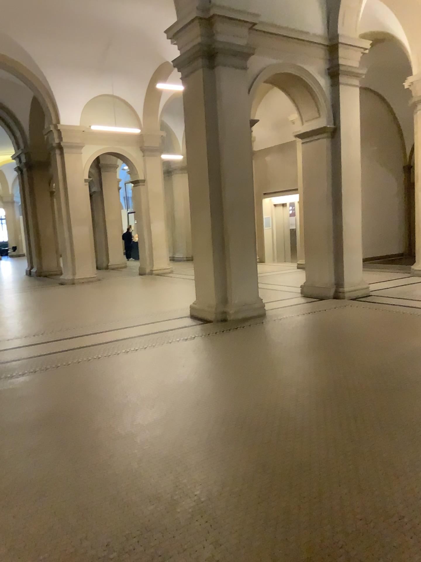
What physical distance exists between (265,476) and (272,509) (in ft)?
1.05

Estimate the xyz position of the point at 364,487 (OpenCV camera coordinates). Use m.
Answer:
(0.88, 1.21, 2.65)

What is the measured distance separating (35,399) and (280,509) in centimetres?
273

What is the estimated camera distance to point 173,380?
15.2 ft

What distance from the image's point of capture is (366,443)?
3.15 metres

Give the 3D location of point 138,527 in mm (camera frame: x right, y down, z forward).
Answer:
(-370, 1306, 2414)

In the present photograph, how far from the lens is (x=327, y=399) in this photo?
12.8 ft

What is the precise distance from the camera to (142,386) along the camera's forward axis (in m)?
4.50

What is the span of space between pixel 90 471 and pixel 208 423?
3.21 ft

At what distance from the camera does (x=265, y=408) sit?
12.5 ft

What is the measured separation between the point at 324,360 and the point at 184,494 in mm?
2573

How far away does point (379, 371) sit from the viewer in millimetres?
4430

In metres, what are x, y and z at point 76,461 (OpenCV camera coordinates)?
(-0.90, 1.26, 3.15)

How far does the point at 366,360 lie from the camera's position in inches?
187

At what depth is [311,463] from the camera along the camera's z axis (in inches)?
116

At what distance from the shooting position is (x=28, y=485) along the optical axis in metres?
2.88
